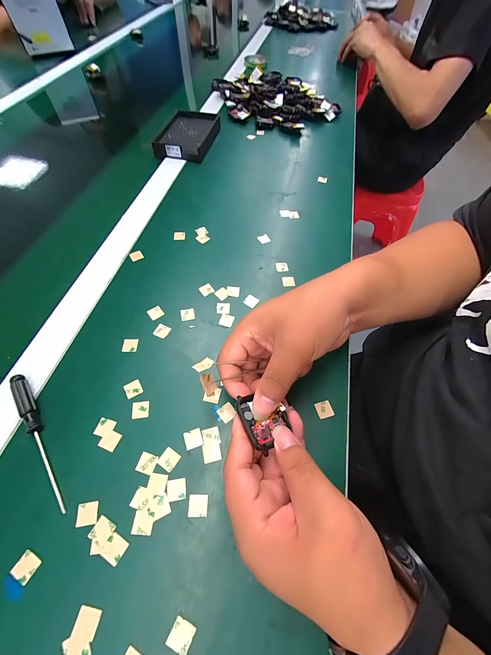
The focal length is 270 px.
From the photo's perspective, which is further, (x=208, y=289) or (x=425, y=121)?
(x=425, y=121)

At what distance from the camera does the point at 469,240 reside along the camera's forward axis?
282 mm

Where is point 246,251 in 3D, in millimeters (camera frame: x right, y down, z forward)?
(1, -105, 370)

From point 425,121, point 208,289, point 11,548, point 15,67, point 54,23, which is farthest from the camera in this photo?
point 15,67

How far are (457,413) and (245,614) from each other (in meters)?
0.217

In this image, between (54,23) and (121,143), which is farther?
(121,143)

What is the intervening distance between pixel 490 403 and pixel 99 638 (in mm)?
328

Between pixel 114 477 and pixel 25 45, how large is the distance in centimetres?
113.1

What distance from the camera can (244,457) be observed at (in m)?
0.188

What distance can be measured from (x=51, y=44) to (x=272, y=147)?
0.755 m

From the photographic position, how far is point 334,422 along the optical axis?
255mm

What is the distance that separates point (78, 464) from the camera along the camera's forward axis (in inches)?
8.98

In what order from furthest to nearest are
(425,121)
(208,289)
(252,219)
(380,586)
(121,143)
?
(121,143)
(425,121)
(252,219)
(208,289)
(380,586)

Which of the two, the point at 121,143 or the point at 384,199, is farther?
the point at 121,143

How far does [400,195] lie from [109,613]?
4.063 ft

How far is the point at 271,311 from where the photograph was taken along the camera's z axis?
225 millimetres

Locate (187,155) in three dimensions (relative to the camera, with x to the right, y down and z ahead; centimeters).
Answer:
(-10.2, -30.5, 47.2)

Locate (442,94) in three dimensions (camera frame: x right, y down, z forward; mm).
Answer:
(422, -498, 569)

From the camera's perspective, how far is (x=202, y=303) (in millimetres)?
321

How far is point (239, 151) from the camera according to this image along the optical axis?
20.03 inches

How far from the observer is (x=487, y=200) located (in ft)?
0.924

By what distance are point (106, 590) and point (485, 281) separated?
381 mm

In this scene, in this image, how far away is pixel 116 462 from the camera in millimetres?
231
